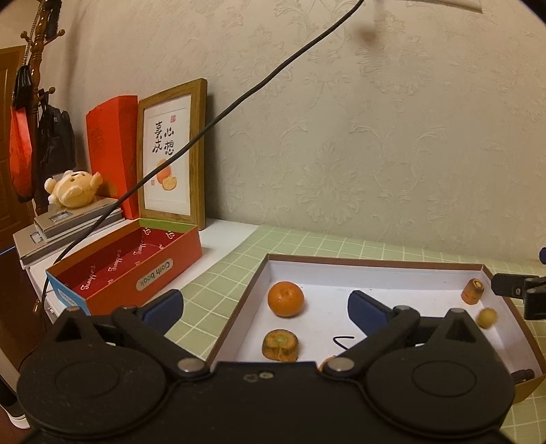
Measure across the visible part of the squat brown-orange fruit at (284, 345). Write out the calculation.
Actual size: about 3.7 cm
Endpoints: (261, 345), (299, 345)
Apparent size = 299 - 261 = 38 px
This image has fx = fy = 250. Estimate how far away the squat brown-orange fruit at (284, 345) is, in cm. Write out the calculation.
Distance from the camera = focal length * actual size / apparent size = 250 * 3.7 / 38 = 24.3 cm
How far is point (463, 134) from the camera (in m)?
0.332
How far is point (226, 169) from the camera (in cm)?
59.4
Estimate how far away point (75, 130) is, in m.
0.922
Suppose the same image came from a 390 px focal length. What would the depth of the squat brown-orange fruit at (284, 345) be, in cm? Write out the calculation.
Distance from the camera = focal length * actual size / apparent size = 390 * 3.7 / 38 = 38.0 cm
